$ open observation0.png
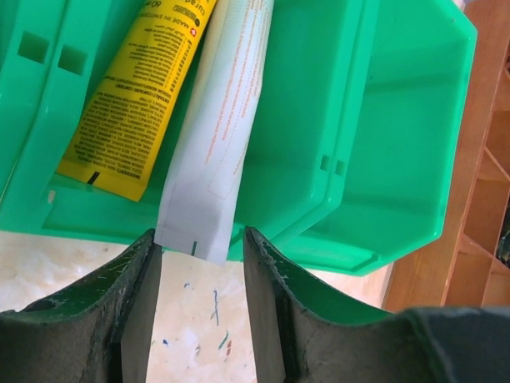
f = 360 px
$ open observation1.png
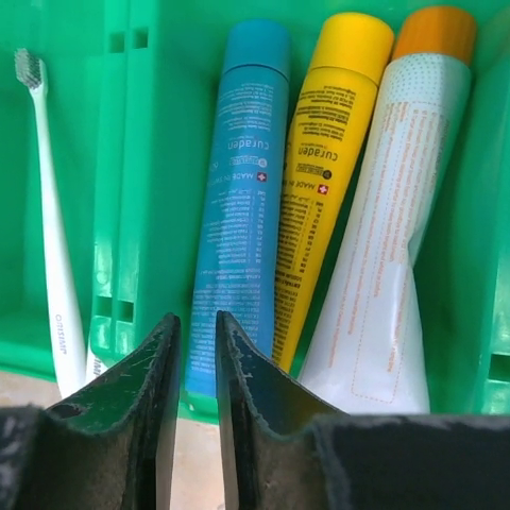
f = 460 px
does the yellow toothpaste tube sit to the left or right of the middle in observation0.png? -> left
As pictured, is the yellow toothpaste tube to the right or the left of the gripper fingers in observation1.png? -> right
